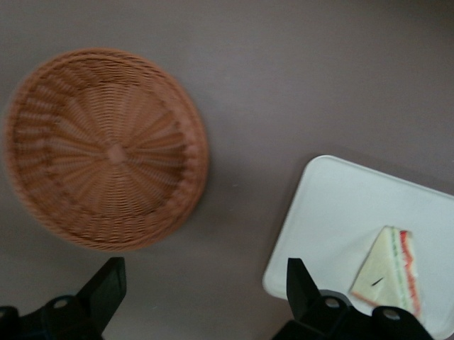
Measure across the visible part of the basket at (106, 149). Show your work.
Real span ≈ 28.6 cm
Edges: (62, 236), (149, 63)
Span in pixels = √((149 − 62)² + (236 − 63)²) = 194 px
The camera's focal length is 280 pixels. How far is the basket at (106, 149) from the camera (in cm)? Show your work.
Distance = focal length × real span / span in pixels = 280 × 28.6 / 194 = 41.3 cm
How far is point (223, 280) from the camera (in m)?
0.493
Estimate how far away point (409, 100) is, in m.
0.436
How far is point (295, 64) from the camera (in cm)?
42.3
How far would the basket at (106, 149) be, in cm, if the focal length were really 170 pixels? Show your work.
Distance = focal length × real span / span in pixels = 170 × 28.6 / 194 = 25.1 cm
